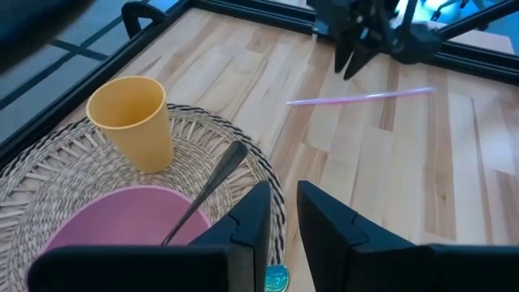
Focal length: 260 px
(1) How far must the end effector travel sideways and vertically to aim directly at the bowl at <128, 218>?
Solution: 15.2 cm left, 10.9 cm down
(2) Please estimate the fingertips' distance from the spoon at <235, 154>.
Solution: 14.5 cm
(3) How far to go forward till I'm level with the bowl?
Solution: 13.8 cm
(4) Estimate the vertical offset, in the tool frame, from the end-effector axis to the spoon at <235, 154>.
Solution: 3.5 cm down
